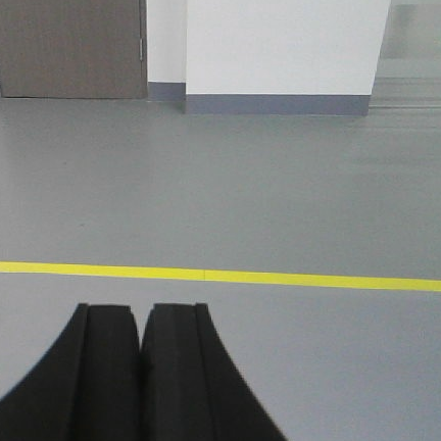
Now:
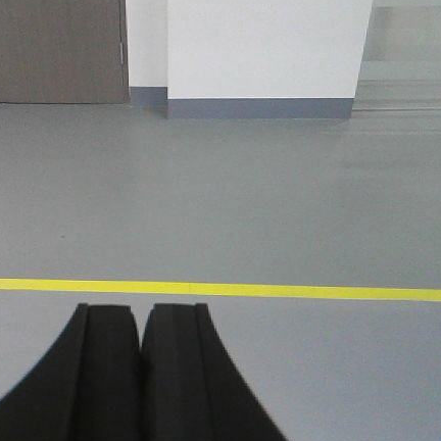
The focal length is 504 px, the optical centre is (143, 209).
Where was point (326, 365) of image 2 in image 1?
[334, 350]
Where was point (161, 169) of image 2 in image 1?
[178, 163]
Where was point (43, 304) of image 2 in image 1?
[62, 287]
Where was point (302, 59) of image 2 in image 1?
[320, 56]
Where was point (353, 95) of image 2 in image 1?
[370, 92]
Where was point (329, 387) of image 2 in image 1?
[336, 370]
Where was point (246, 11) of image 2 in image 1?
[265, 8]
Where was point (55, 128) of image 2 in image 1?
[75, 121]
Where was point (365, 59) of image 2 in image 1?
[384, 57]
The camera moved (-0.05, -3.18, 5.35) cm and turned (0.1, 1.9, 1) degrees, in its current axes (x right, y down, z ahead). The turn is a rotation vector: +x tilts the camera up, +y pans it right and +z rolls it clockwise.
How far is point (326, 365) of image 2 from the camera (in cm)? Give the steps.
Match in image 1: (334, 350)
Lens distortion: small
Without the rotation = (334, 350) rotated by (-0.1, -1.9, -1) degrees = (318, 346)
Shift in y = 346 − 365 = -19 px
Pixels from centre = 346 − 209 = 137 px
Depth = (focal length × move down − pixels from centre × move ahead) / shift = (504 × (-3.18) − 137 × 5.35) / (-19) = (-1602.72 − 732.95) / (-19) = -2335.67 / (-19) = 122.9 cm
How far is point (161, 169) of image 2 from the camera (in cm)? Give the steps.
Match in image 1: (178, 163)
Lens distortion: small
Without the rotation = (178, 163) rotated by (-0.1, -1.9, -1) degrees = (160, 164)
Shift in y = 164 − 169 = -5 px, too small to triangulate
Depth by eye ≈ 218.0 cm
